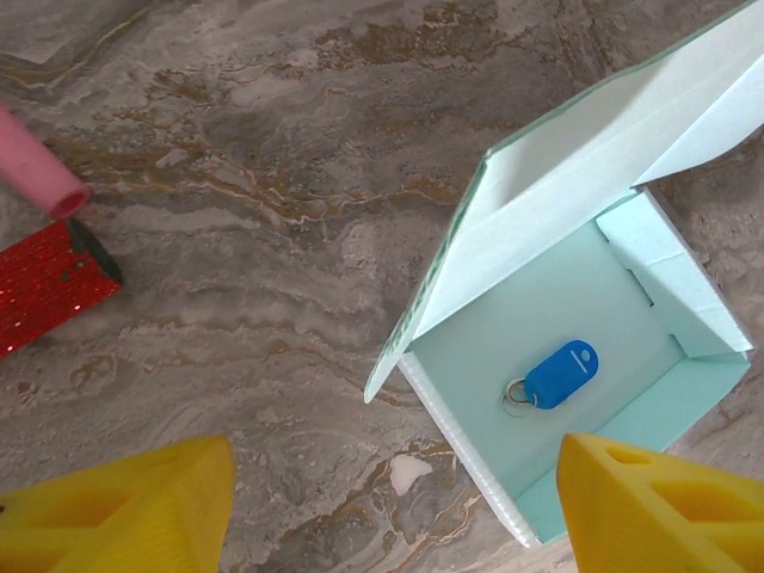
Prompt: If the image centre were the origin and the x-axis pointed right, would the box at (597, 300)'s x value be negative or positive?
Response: positive

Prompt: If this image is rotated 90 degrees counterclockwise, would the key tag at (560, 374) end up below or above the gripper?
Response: above

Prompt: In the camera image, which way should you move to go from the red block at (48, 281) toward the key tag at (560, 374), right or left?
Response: right

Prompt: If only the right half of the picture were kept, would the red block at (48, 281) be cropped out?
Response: yes

